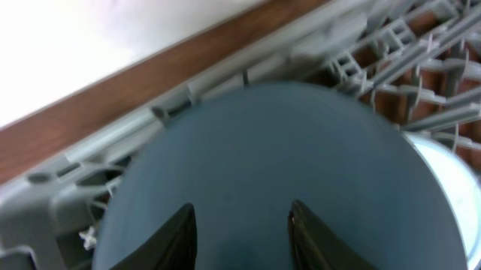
Question: If the camera had to dodge the grey dishwasher rack at (83, 190), which way should it dodge, left or right?
Answer: right

Question: Would the NumPy slice img[:, img.shape[1] // 2:] include the part of the light-blue bowl at (459, 184)?
Answer: yes

